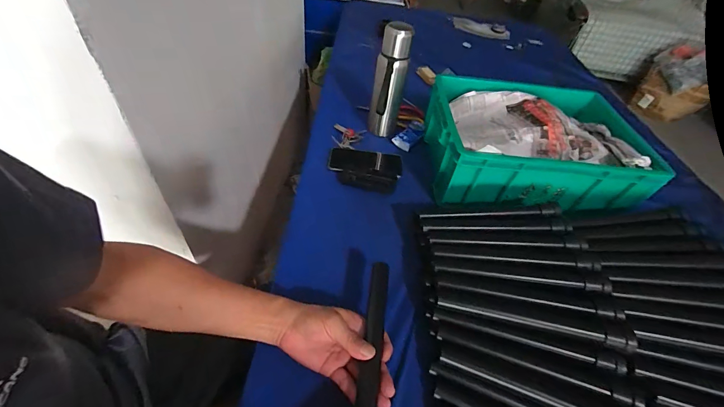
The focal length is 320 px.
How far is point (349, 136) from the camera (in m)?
0.75
